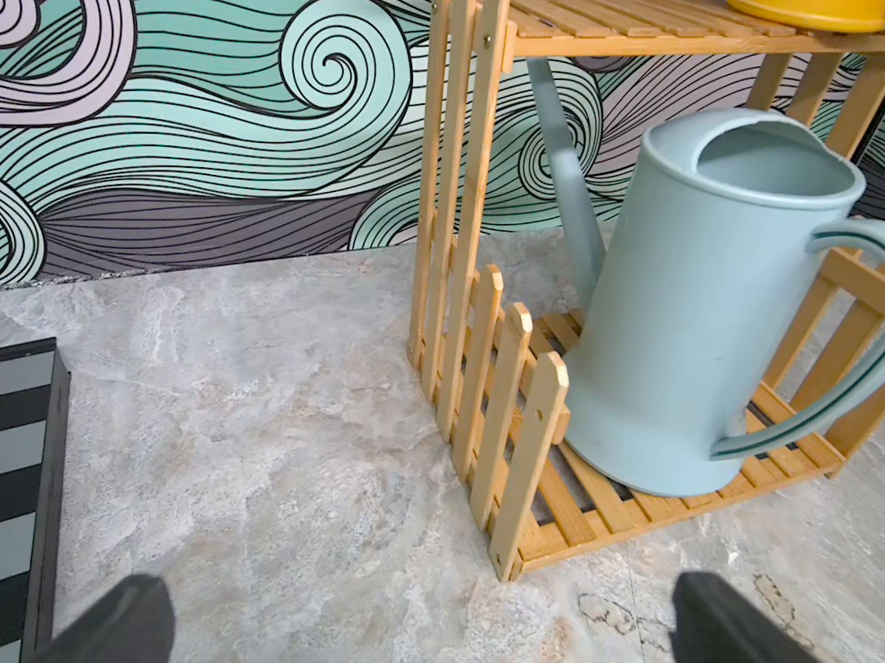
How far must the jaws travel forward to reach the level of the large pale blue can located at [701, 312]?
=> About 19.8 cm along the axis.
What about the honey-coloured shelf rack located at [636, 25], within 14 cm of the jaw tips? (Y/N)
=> N
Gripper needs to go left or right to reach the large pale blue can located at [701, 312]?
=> For the large pale blue can located at [701, 312], it's right.
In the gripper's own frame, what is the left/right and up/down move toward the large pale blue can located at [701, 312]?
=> To line the gripper up with the large pale blue can located at [701, 312] in its own frame, it should move 15.9 cm to the right and 5.0 cm down.
